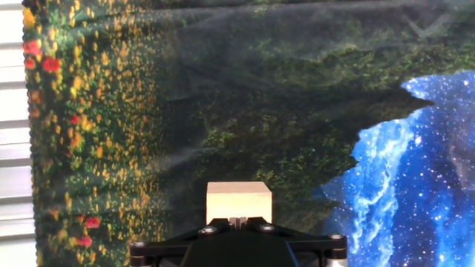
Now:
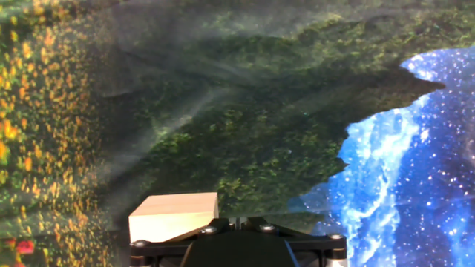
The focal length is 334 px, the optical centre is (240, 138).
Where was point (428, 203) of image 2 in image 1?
[420, 194]
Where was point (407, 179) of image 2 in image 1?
[404, 175]
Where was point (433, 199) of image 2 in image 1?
[423, 191]
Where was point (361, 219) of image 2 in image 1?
[369, 205]
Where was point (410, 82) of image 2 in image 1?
[407, 99]
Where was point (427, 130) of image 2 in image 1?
[420, 136]
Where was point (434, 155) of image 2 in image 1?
[425, 156]
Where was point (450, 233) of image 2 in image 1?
[436, 218]
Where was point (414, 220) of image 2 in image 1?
[409, 207]
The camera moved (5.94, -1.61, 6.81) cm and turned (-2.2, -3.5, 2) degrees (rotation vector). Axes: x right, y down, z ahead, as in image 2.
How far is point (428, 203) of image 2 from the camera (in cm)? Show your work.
Same point in image 1: (420, 194)
Lens distortion: small
Without the rotation = (420, 194) rotated by (2.2, 3.5, -2) degrees = (448, 176)
Disparity in y = 176 − 203 = -27 px
Pixels from centre = 176 − 138 = 38 px
Depth = (focal length × move down − pixels from centre × move ahead) ÷ disparity = (334 × (-1.61) − 38 × 6.81) ÷ (-27) = (-537.74 − 258.78) ÷ (-27) = -796.52 ÷ (-27) = 29.5 cm
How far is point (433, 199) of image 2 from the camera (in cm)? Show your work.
Same point in image 1: (423, 191)
Lens distortion: small
Without the rotation = (423, 191) rotated by (2.2, 3.5, -2) degrees = (451, 173)
Disparity in y = 173 − 199 = -26 px
Pixels from centre = 173 − 138 = 35 px
Depth = (focal length × move down − pixels from centre × move ahead) ÷ disparity = (334 × (-1.61) − 35 × 6.81) ÷ (-26) = (-537.74 − 238.35) ÷ (-26) = -776.09 ÷ (-26) = 29.8 cm
